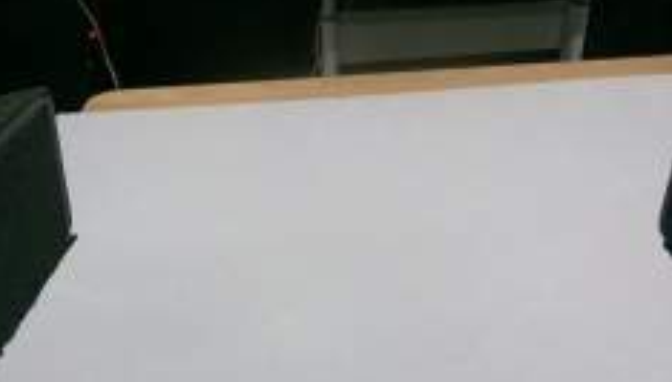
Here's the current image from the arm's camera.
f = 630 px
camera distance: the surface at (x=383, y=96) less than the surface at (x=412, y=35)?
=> Yes
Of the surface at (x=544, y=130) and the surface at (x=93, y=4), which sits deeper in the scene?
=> The surface at (x=93, y=4)
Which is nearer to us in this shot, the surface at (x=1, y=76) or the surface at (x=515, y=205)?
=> The surface at (x=515, y=205)
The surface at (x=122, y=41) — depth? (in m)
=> ~1.99 m
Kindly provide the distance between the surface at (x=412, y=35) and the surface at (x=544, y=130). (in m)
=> ~1.64 m
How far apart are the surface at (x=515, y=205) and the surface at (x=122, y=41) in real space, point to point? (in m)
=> ~1.91 m
